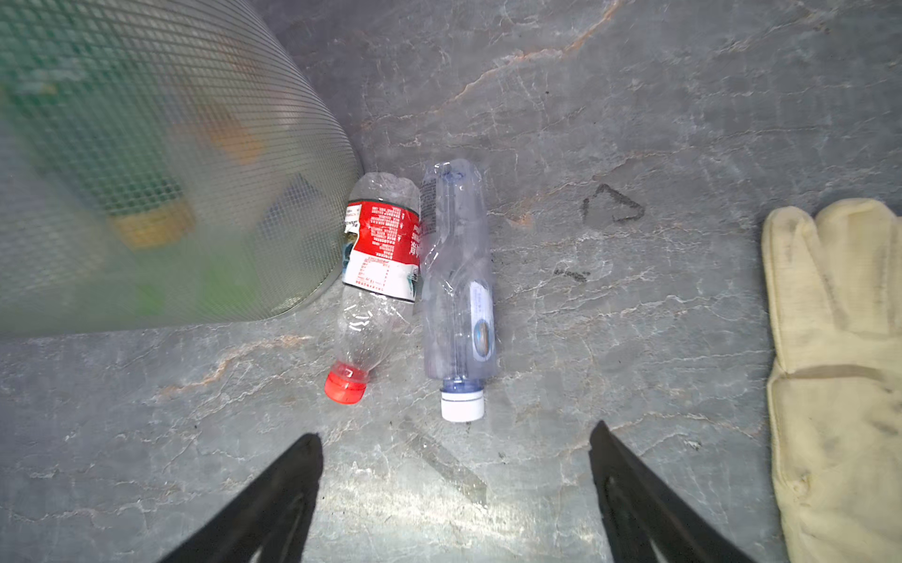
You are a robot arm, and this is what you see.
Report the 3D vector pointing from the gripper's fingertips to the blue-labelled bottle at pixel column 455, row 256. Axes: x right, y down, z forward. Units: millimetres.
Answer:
(1, -60, 137)
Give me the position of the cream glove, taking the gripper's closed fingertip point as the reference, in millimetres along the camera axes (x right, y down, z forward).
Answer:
(269, -58, 130)
